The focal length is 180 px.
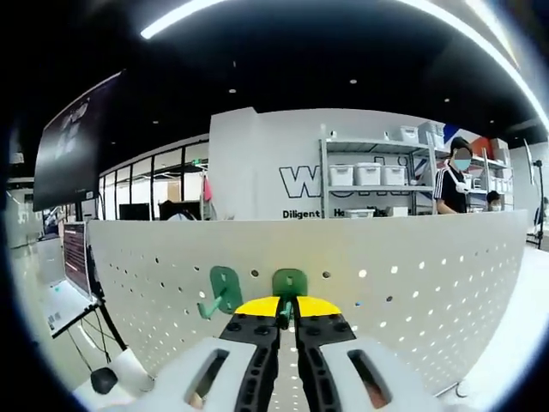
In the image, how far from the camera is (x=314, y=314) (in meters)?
0.082

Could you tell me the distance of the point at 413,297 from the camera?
10.9 centimetres

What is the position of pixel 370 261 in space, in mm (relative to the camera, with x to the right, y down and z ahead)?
(58, 34, 112)

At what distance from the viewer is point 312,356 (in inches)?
1.96

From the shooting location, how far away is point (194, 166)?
317.6 cm

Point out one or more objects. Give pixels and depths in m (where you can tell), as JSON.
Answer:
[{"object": "mounted hook", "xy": [220, 292], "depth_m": 0.129}, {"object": "person", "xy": [452, 185]}, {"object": "held hook", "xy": [289, 286], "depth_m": 0.119}]

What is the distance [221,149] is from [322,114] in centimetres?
161.4

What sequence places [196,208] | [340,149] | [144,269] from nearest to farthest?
[144,269] < [340,149] < [196,208]

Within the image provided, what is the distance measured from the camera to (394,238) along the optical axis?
109 millimetres

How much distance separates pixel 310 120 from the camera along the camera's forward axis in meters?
2.459

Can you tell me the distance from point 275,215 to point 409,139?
2115 mm

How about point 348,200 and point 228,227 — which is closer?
point 228,227

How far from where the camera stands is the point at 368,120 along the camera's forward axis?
2.326m

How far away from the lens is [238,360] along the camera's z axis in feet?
0.146

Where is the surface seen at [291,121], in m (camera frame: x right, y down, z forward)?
(0.090, -1.352, 2.493)

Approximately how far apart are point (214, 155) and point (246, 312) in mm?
2784

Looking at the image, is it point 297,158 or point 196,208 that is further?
point 196,208

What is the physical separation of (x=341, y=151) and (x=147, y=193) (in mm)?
4073
